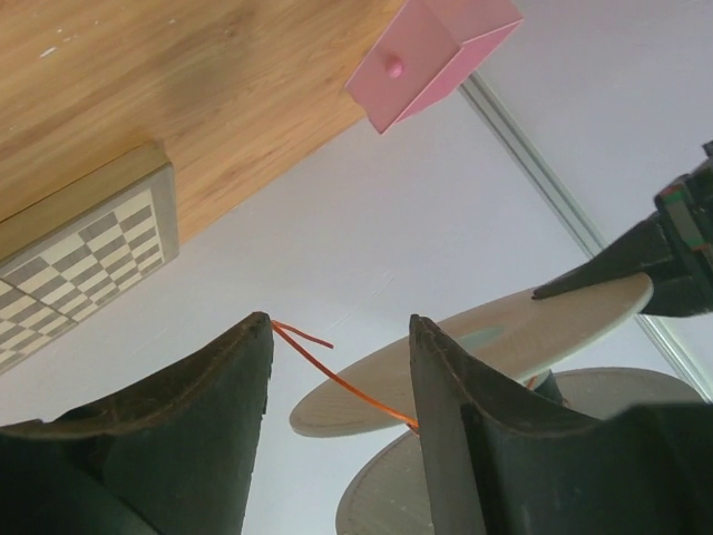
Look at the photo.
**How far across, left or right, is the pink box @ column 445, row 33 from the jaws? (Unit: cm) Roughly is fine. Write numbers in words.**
nine centimetres to the right

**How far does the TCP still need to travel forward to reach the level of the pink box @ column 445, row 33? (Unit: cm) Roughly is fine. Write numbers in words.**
thirty-nine centimetres

